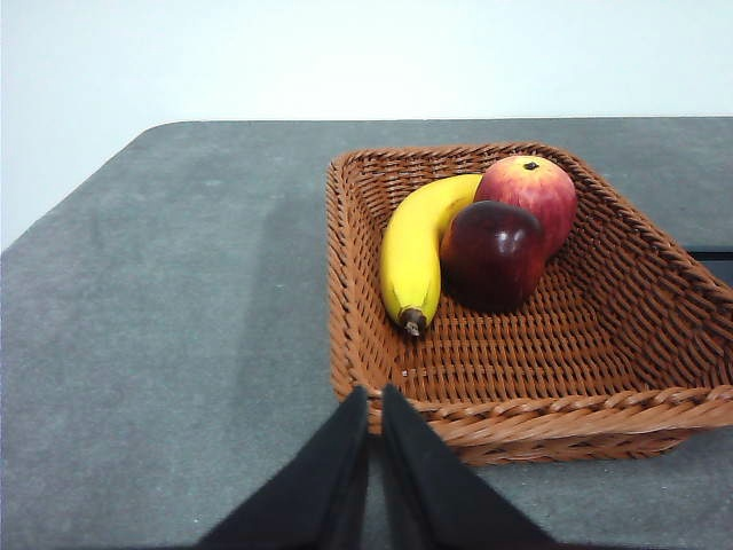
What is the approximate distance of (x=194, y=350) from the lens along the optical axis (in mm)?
311

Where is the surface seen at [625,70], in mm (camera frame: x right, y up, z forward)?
(325, 266, 678)

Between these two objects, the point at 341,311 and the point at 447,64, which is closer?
the point at 341,311

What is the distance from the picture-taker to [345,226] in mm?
306

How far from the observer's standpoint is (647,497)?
22.7 centimetres

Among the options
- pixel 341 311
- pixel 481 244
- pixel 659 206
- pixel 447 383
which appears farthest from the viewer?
pixel 659 206

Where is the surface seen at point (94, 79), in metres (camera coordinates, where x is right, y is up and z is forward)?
(-0.359, 0.251, 0.669)

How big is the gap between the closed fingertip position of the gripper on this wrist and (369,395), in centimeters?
6.9

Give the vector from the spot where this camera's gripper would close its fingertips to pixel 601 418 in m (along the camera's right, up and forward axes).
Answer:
(0.081, -0.023, 0.067)

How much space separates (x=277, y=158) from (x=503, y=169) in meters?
0.314

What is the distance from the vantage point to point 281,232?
43.8cm

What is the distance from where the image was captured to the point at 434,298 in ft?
0.957

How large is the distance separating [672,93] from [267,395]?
2.258 feet

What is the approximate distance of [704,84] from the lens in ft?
2.259

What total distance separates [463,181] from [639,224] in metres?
0.130

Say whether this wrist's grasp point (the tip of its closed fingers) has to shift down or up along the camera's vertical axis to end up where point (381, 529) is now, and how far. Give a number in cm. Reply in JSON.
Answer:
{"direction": "down", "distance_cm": 7.5}

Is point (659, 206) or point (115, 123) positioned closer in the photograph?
point (659, 206)

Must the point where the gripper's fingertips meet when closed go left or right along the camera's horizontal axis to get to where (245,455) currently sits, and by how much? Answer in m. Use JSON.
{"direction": "left", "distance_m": 0.062}

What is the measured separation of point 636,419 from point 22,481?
0.262 metres

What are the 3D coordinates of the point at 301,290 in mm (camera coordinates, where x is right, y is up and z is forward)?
(-51, -11, 364)

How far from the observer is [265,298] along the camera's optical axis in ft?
1.168

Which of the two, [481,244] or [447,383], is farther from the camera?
[481,244]

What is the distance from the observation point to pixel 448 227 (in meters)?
0.328

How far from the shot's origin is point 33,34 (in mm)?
634

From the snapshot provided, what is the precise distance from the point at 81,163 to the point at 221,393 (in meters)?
0.596

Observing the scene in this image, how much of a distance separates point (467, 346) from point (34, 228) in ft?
1.253

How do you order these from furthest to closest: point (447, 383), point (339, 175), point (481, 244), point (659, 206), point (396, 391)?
point (659, 206) > point (339, 175) > point (481, 244) > point (447, 383) > point (396, 391)
